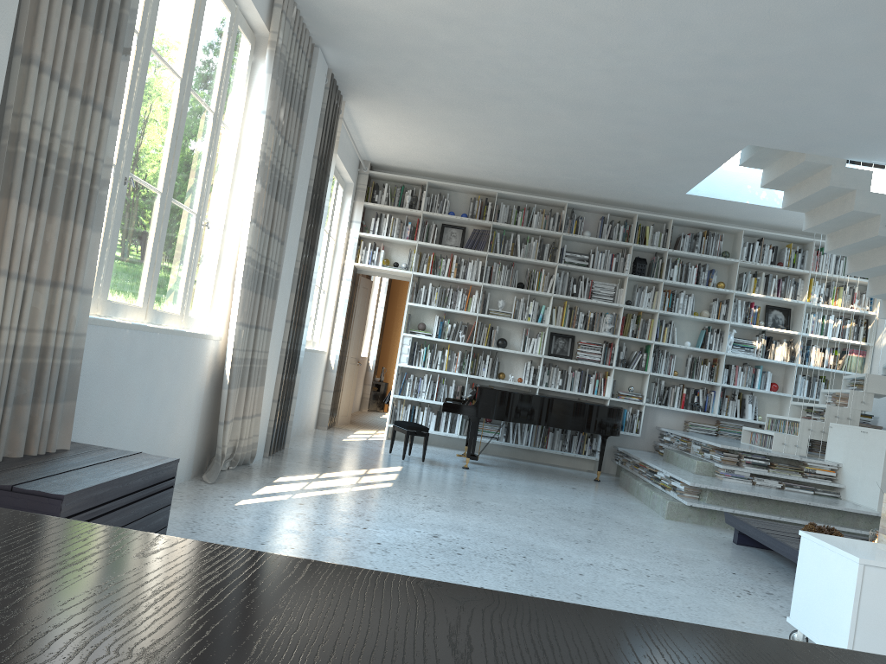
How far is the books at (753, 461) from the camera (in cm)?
709.8
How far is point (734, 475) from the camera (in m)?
6.97
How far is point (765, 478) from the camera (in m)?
6.97
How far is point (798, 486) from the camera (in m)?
6.96
